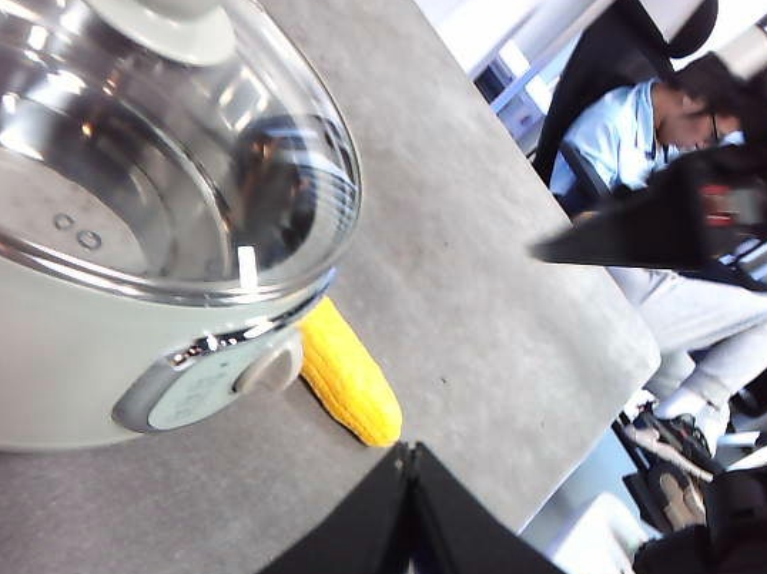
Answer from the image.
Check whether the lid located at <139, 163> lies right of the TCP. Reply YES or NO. NO
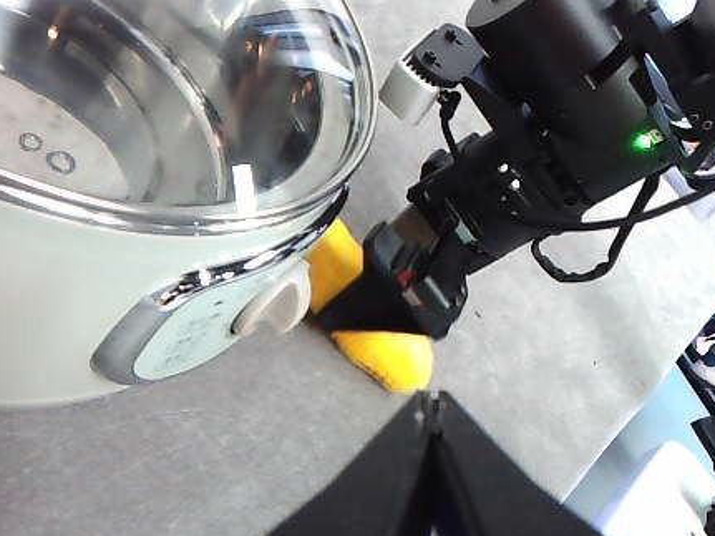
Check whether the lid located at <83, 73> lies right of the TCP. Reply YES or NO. NO
